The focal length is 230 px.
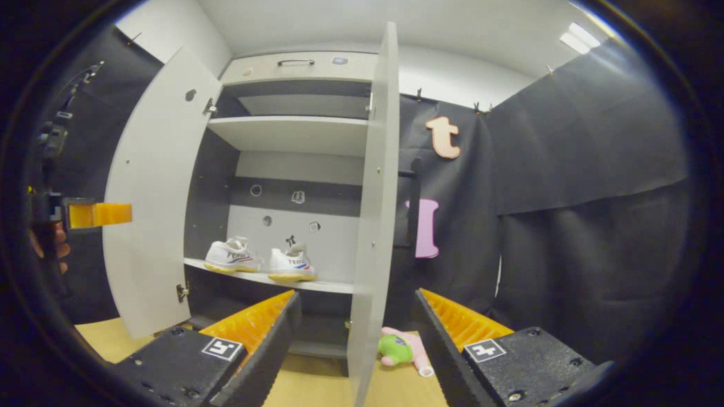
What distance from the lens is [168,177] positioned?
378mm

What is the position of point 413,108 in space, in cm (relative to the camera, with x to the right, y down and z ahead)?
(31.7, -65.4, 122.6)

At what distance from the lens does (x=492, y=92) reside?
4.326ft

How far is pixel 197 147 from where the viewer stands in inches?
18.96

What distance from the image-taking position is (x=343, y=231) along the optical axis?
762mm

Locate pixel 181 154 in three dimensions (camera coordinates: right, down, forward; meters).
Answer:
(-0.456, -0.146, 0.414)

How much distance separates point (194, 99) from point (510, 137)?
1.41 metres

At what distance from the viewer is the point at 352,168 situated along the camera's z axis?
80.3 cm

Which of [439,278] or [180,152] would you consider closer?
[180,152]

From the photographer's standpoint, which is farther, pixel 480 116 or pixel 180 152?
pixel 480 116

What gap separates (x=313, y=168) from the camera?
795mm

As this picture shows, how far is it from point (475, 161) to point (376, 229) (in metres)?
1.15

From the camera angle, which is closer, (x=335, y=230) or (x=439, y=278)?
(x=335, y=230)

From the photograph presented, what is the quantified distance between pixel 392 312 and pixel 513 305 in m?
0.65

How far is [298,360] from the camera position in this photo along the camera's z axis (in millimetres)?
488

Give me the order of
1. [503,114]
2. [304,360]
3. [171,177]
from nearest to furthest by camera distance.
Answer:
[171,177] → [304,360] → [503,114]

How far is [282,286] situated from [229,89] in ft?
2.60

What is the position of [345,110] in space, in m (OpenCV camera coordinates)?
(-0.058, -0.377, 0.738)

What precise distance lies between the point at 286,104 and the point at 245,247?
0.56m

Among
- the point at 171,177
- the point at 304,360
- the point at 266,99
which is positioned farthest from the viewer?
the point at 266,99

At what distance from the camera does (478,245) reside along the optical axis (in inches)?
41.38

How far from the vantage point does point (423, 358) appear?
0.55m

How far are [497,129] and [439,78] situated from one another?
24.60 inches
